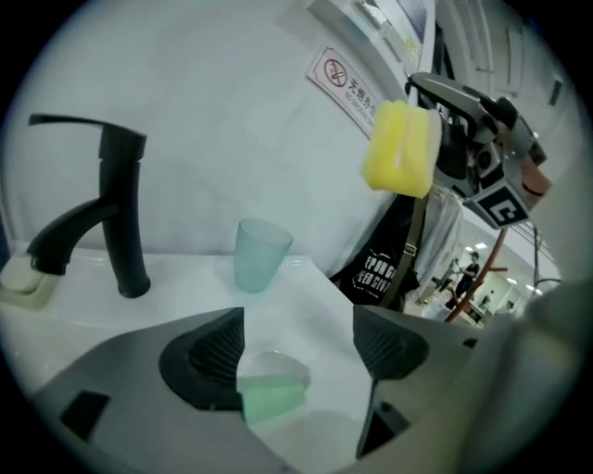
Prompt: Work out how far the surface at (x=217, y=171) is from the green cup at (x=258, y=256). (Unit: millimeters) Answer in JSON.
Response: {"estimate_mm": 150}

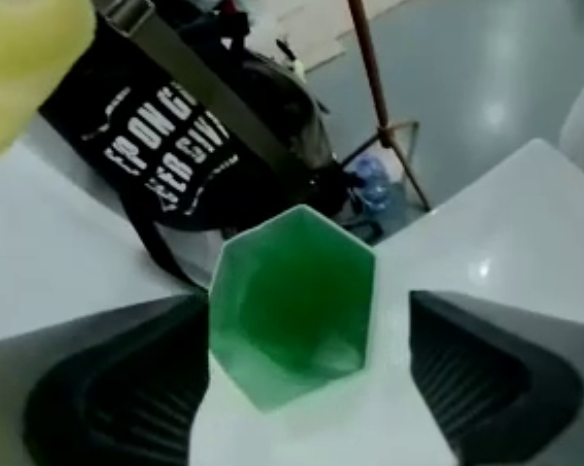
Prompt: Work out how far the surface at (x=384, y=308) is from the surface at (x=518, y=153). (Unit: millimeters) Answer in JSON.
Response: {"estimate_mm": 141}

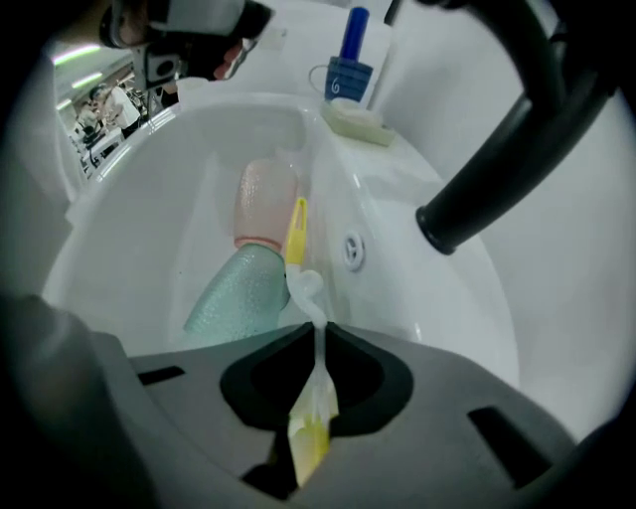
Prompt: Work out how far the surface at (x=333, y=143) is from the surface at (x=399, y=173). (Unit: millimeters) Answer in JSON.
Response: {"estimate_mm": 80}

